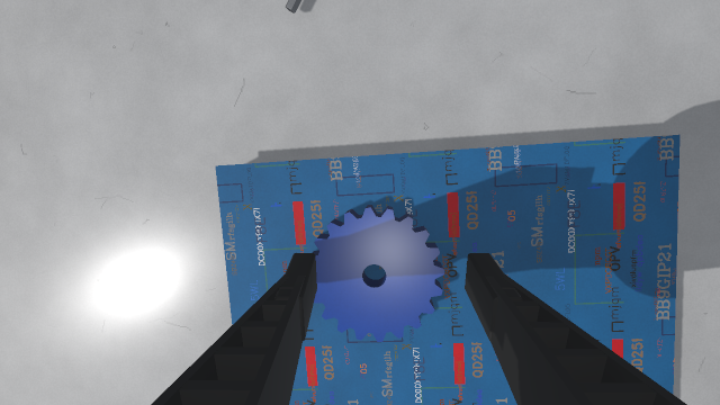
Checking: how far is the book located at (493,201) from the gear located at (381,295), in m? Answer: 0.061m
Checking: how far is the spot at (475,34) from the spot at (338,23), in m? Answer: 0.062m
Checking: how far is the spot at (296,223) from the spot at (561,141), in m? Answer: 0.126m
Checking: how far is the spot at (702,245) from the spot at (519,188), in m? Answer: 0.094m
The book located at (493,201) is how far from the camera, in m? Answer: 0.155m
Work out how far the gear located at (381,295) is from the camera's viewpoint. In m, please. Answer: 0.153m
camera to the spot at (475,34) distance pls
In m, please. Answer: 0.166m
